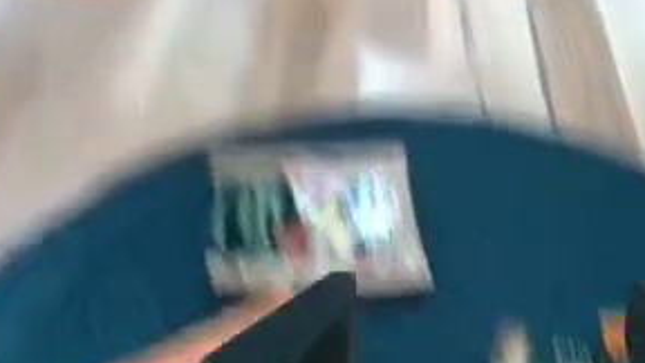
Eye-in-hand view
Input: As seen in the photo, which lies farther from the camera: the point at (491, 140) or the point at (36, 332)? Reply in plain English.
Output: Probably the point at (491, 140).
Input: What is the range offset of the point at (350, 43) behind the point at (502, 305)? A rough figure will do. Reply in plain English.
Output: About 10 centimeters.
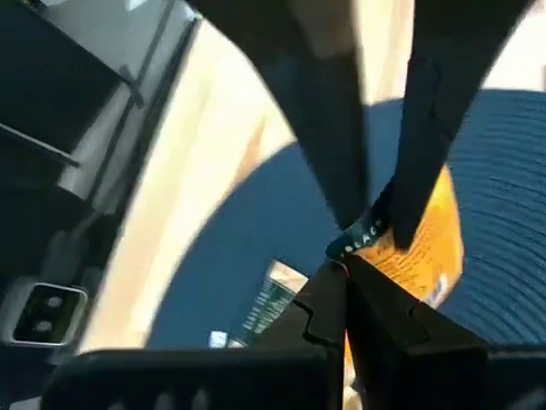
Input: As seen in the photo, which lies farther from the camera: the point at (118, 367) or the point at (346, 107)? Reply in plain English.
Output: Probably the point at (346, 107).
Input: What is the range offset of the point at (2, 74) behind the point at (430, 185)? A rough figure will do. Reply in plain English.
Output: About 159 centimeters.
